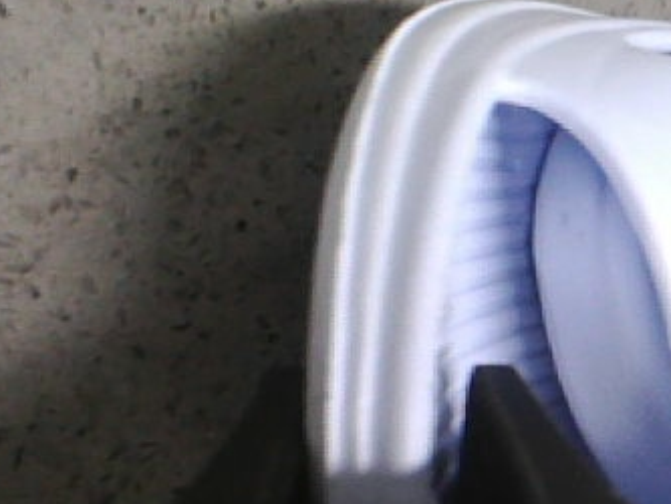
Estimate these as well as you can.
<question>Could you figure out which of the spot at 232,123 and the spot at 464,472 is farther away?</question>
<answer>The spot at 232,123</answer>
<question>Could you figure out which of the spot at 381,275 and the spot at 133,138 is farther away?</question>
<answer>The spot at 133,138</answer>
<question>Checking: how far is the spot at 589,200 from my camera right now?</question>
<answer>Roughly 13.9 cm</answer>
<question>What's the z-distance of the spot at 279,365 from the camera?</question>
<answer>Roughly 15.7 cm</answer>
